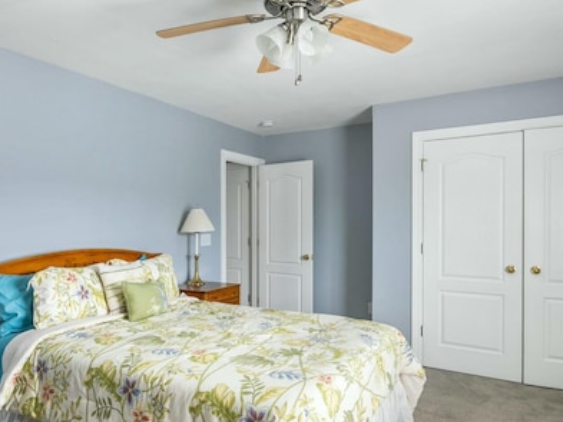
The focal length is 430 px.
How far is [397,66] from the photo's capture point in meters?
3.25

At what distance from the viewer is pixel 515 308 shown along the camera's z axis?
3.72m

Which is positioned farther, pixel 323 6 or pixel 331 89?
pixel 331 89

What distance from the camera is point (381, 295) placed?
413 centimetres

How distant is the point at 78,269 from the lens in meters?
2.69

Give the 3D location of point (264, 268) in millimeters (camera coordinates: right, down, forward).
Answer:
(-226, 699, 5218)

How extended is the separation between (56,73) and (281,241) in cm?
298

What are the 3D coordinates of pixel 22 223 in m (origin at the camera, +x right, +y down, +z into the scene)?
(-1.72, 0.08, 2.71)

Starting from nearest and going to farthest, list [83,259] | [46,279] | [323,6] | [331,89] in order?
[323,6]
[46,279]
[83,259]
[331,89]

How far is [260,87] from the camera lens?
3.60 meters

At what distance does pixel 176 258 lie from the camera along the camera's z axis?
4.08 meters

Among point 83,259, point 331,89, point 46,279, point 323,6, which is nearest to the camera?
point 323,6

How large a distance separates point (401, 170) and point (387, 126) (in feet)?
1.42

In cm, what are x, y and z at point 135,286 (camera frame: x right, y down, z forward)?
(-94, 49, 267)

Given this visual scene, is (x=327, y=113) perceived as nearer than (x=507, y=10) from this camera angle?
No

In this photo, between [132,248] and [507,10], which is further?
[132,248]

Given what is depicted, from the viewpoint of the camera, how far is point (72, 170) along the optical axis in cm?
306

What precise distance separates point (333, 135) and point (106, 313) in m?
3.31

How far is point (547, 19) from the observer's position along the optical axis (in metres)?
2.62

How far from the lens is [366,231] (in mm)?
4875

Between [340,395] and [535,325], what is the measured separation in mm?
2674

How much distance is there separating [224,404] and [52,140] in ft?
7.56

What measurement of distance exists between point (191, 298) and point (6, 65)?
80.9 inches
